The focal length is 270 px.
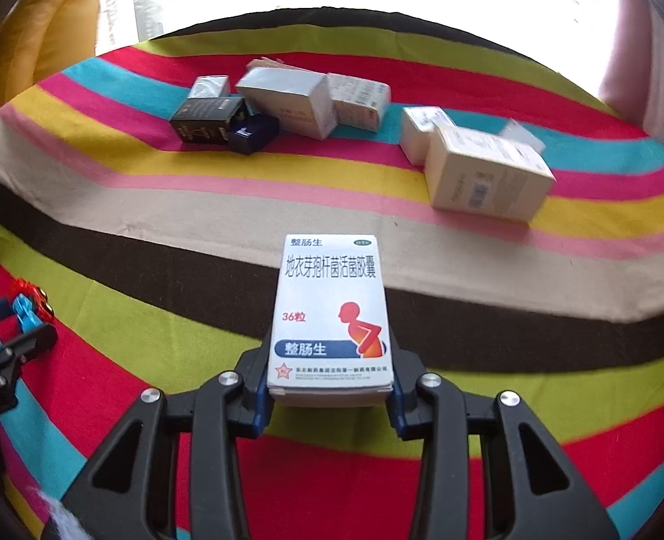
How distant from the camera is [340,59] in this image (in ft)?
0.74

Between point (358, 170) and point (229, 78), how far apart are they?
0.21 m

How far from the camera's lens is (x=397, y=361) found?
0.298ft

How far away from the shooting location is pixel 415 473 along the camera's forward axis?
8.4 centimetres

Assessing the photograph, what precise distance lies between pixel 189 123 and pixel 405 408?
10.03 inches

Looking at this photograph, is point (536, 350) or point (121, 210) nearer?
point (536, 350)

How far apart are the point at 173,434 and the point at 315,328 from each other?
61mm

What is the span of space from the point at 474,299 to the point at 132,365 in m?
0.18

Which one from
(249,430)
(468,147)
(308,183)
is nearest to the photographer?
(249,430)

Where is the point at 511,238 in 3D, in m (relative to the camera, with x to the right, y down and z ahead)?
(0.123, -0.021, 0.156)

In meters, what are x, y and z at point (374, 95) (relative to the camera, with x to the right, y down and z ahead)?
(0.037, -0.149, 0.196)

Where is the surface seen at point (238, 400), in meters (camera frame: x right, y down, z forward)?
(-0.029, 0.041, 0.074)

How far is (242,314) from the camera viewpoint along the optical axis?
0.13 m

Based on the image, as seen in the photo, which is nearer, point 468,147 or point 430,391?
point 430,391

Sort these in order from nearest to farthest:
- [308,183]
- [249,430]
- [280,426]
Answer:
1. [249,430]
2. [280,426]
3. [308,183]

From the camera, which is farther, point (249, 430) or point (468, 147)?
point (468, 147)

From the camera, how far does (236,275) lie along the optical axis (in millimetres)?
142

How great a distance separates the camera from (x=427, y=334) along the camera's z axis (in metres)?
0.12

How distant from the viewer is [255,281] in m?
0.14

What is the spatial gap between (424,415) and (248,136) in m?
0.21

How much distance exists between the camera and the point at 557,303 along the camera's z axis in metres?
0.13

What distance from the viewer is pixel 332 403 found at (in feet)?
0.28

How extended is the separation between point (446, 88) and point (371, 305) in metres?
0.26
